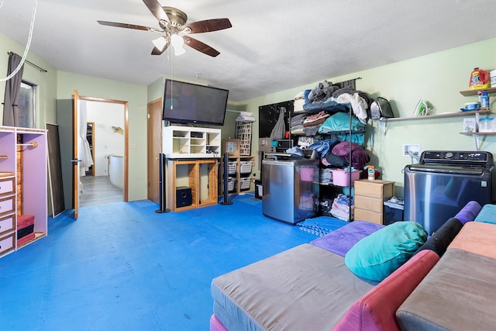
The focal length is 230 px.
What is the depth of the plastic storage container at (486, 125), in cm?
268.8
